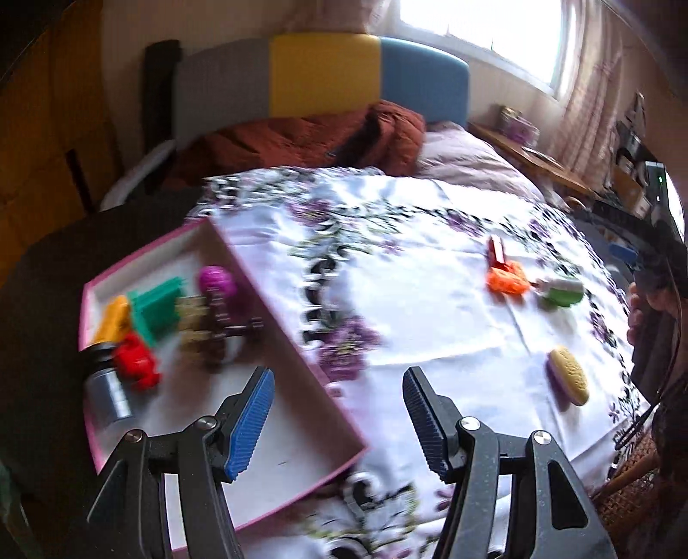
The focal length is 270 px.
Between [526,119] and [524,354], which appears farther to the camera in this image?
[526,119]

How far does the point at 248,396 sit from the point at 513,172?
819mm

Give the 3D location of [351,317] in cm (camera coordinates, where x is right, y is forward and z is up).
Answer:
(1.2, 23.8, -1.6)

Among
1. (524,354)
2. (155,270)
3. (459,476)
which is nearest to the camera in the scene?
(459,476)

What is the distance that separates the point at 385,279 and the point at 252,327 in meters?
0.15

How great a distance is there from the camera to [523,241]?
0.36 meters

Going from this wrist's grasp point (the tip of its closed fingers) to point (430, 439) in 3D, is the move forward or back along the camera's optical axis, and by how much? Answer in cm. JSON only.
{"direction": "back", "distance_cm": 5.3}

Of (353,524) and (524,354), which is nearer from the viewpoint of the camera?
(353,524)

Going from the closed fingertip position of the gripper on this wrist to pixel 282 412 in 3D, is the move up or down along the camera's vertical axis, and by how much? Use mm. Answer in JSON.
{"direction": "down", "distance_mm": 48}

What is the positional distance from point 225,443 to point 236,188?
0.39 m

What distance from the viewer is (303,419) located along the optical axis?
178 millimetres

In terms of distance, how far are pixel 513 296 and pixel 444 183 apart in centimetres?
28.2

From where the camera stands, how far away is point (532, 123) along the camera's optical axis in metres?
0.97

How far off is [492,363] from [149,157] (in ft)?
3.32

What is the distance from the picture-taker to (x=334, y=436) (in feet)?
0.56

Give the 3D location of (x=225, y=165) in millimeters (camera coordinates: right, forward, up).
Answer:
(-282, 561, 339)

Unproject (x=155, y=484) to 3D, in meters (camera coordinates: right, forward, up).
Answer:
(-0.055, 0.050, -0.055)

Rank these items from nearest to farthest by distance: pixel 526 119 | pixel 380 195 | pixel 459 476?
pixel 459 476 → pixel 380 195 → pixel 526 119

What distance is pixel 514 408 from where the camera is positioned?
0.19m

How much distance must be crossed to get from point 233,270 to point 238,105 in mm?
809

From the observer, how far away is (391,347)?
0.22 m

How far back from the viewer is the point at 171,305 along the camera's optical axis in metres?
0.21

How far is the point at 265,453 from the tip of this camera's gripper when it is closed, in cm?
9.4

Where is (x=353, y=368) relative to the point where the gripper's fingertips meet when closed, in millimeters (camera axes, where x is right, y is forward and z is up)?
(13, 78, -20)

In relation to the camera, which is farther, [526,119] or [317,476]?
[526,119]

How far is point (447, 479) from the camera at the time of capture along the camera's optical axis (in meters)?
0.06

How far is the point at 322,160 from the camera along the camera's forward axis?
0.57 meters
